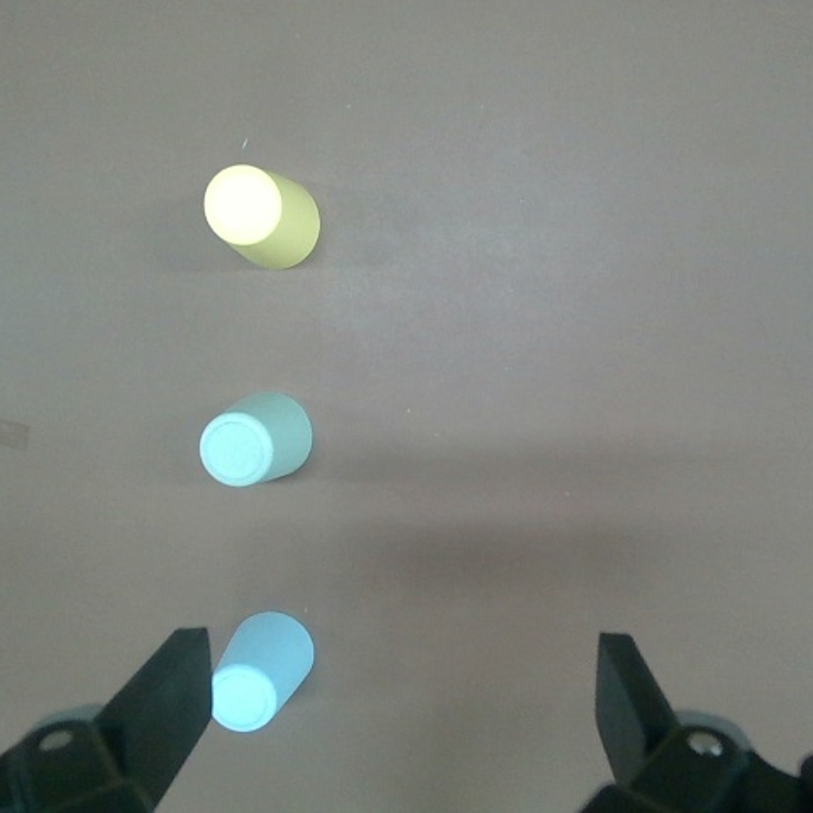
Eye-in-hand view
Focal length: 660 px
Input: how far to the yellow cup near (259, 210) from gripper tips in each direction
Give it in cm. Use signs: + is right and up and forward.
Output: (-12.6, 16.5, 32.7)
